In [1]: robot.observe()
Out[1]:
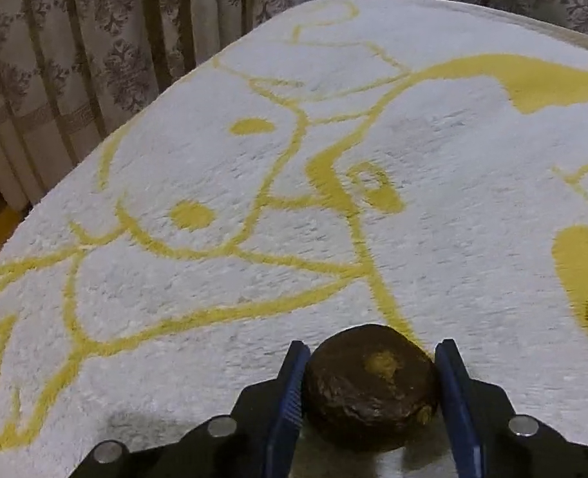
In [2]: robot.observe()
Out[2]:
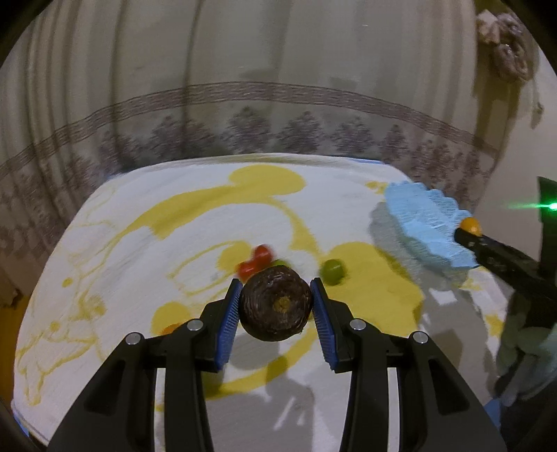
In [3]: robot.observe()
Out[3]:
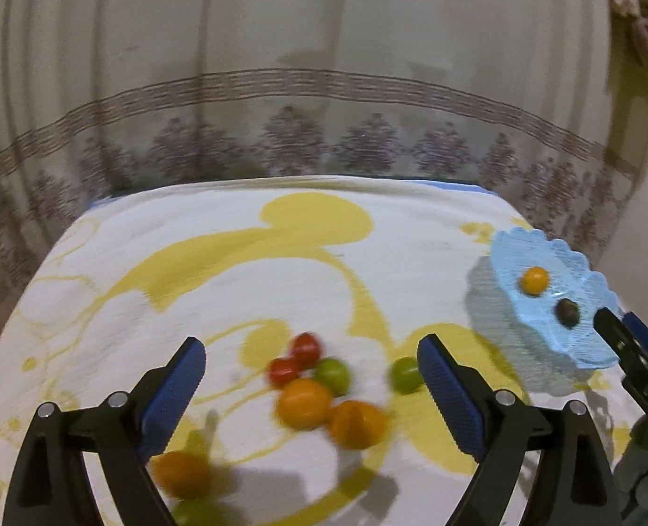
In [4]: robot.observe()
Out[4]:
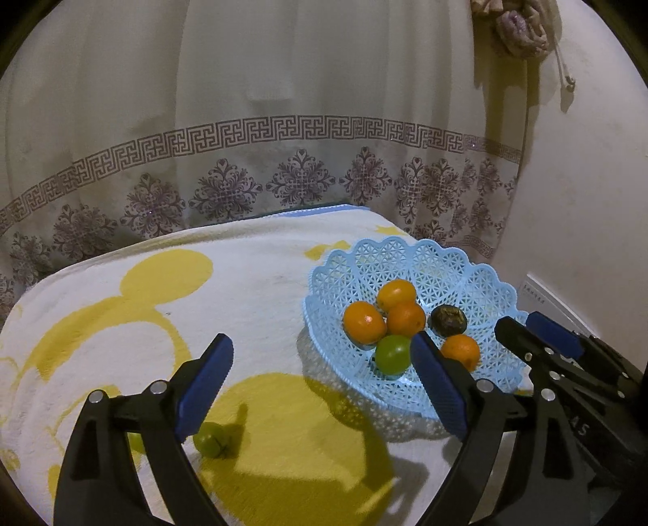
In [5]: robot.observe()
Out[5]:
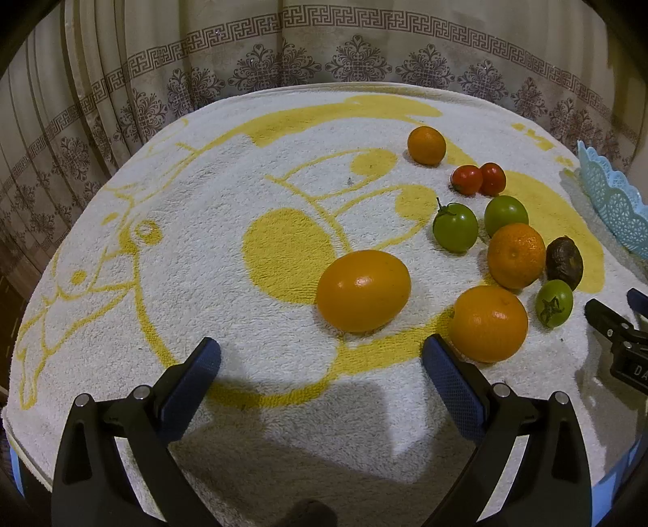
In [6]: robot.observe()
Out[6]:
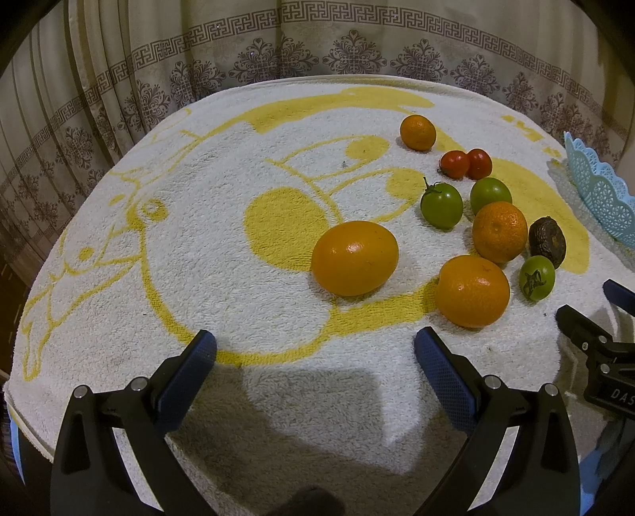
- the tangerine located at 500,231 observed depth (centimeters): 11.2
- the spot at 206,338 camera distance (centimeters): 9.9
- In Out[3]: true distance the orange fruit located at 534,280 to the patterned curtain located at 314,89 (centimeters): 43.6
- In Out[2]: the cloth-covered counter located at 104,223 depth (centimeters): 28.7
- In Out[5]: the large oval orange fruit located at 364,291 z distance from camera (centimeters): 9.7
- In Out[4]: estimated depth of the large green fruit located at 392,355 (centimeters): 18.4
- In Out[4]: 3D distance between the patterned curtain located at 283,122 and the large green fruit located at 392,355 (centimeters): 43.0
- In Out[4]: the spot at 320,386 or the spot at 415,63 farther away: spot at 415,63
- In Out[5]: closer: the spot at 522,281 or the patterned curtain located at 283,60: spot at 522,281
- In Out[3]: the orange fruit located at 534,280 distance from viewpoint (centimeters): 28.4
